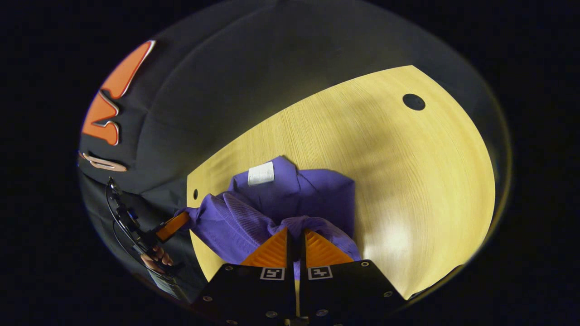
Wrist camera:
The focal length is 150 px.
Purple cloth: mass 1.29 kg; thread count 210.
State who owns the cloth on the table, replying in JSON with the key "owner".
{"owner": "can't tell from the photo"}
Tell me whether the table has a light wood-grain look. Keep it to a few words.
Yes, it does.
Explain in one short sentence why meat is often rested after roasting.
Resting helps the meat hold on to its juices when it is sliced.
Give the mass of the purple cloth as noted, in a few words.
1.29 kg
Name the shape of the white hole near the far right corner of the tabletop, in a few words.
It's round, but black, not white.
Give me the range from the camera to the spot at pixel x=365, y=237. Measure in cm. Roughly is fine. Spell it out.
Twenty centimetres
